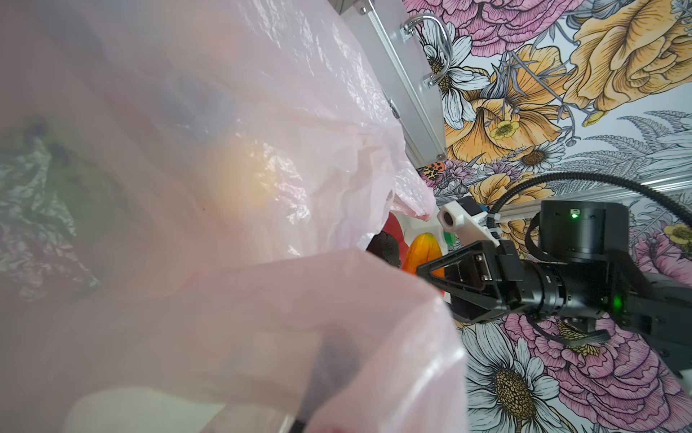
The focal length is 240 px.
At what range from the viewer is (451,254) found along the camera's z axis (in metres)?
0.296

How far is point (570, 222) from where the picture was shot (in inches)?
10.77

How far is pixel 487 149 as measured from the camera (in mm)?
713

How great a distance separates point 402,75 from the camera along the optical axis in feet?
0.978

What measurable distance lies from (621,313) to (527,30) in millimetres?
499

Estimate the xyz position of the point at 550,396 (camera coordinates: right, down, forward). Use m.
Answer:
(0.541, 0.446, 0.620)

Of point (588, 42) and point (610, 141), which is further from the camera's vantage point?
point (610, 141)

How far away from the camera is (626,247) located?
255mm

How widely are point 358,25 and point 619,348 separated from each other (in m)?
0.901

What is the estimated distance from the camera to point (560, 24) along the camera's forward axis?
0.465 m

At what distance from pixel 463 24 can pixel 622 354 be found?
0.813 m

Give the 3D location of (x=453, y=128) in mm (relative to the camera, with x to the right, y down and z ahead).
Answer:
(323, -214, 681)

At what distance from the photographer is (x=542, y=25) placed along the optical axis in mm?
473

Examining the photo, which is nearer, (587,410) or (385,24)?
(385,24)

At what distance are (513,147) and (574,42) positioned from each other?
25.5 centimetres

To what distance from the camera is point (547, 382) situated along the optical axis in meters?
0.634

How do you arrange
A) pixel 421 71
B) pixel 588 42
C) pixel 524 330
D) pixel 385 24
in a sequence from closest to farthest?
pixel 385 24
pixel 421 71
pixel 588 42
pixel 524 330

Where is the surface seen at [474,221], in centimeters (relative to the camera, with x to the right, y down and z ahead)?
(19.1, 1.5, 34.1)

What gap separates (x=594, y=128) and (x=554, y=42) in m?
0.271

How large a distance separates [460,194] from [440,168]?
0.143 meters

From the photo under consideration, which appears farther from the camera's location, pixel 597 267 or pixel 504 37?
pixel 504 37

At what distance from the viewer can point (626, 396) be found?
21.79 inches

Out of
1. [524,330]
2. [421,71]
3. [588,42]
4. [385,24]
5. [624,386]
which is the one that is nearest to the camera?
[385,24]
